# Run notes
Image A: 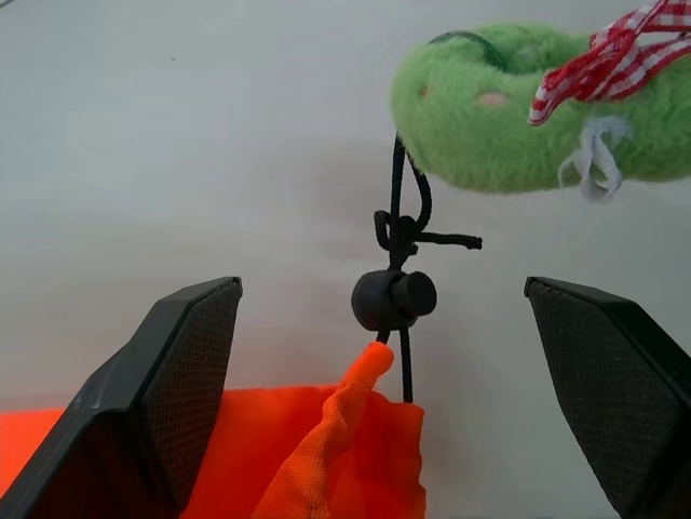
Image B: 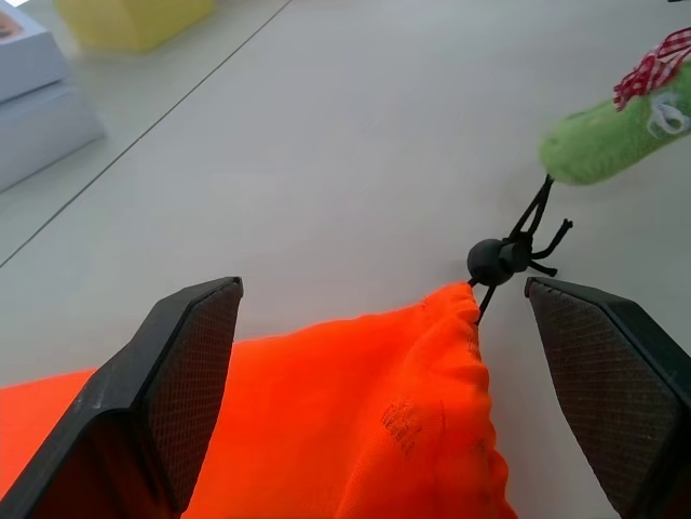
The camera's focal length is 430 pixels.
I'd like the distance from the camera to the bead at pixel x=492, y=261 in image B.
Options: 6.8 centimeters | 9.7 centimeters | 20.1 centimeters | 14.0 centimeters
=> 14.0 centimeters
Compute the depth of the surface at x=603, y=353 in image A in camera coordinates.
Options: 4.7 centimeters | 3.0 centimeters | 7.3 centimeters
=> 7.3 centimeters
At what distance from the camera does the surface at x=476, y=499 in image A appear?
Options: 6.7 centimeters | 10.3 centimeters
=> 10.3 centimeters
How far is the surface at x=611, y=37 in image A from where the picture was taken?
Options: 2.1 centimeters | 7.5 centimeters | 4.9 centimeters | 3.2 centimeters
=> 7.5 centimeters
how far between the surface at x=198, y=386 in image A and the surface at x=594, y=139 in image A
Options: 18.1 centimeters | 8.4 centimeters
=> 8.4 centimeters
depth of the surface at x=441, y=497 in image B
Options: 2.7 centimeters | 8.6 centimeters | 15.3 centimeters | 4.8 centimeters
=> 8.6 centimeters
